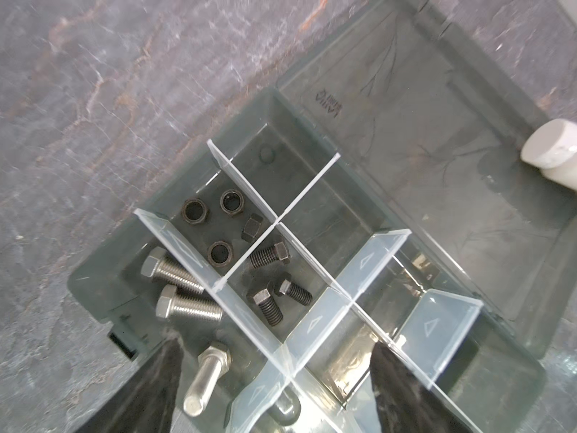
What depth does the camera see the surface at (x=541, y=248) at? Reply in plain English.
The camera sees the surface at (x=541, y=248) at a depth of 25.2 centimetres.

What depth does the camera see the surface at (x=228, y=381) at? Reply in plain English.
The camera sees the surface at (x=228, y=381) at a depth of 19.6 centimetres.

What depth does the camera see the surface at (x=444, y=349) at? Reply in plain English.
The camera sees the surface at (x=444, y=349) at a depth of 16.7 centimetres.

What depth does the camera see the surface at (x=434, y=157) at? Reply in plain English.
The camera sees the surface at (x=434, y=157) at a depth of 24.4 centimetres.

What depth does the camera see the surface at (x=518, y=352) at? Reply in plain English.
The camera sees the surface at (x=518, y=352) at a depth of 19.9 centimetres.

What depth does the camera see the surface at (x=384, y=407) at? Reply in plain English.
The camera sees the surface at (x=384, y=407) at a depth of 8.0 centimetres.

